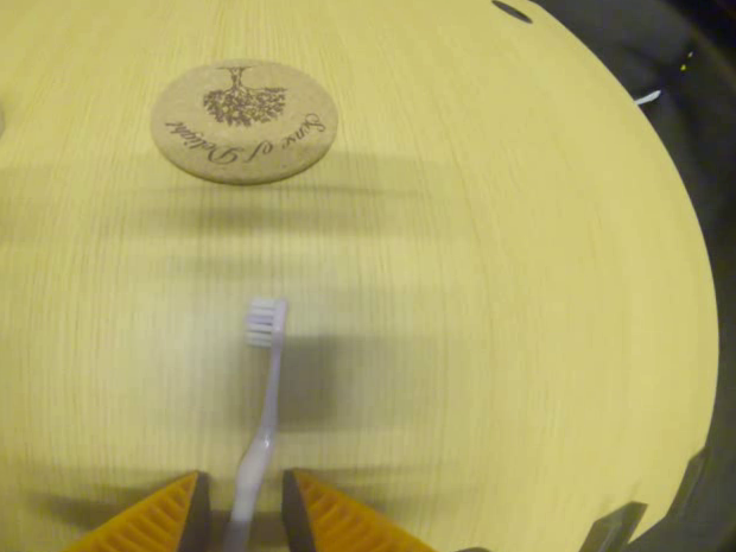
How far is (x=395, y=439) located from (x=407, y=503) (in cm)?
3.4

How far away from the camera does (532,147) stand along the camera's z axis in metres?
0.208

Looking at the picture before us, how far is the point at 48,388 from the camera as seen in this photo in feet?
0.327

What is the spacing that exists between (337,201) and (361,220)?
13 millimetres

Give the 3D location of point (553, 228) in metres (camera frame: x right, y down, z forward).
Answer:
(0.104, -0.031, 0.192)

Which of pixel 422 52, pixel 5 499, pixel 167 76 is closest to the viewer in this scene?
pixel 5 499

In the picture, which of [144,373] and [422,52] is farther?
[422,52]

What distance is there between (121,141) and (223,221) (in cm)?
6.9

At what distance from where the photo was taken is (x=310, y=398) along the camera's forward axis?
131 mm

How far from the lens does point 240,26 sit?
0.180 meters

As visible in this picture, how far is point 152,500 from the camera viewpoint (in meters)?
0.087

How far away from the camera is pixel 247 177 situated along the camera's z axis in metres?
0.145

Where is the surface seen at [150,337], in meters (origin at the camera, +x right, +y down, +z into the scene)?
(-0.077, 0.025, 0.119)

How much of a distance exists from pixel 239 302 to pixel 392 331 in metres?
0.060

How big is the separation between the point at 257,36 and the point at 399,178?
0.433 ft

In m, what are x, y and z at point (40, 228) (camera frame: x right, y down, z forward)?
(-0.131, -0.028, 0.115)

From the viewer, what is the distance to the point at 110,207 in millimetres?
127

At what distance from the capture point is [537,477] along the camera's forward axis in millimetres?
153

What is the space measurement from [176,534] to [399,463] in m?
0.089

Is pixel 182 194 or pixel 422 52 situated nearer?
pixel 182 194

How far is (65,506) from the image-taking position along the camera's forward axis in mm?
87

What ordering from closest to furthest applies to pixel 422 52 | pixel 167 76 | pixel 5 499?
pixel 5 499
pixel 167 76
pixel 422 52
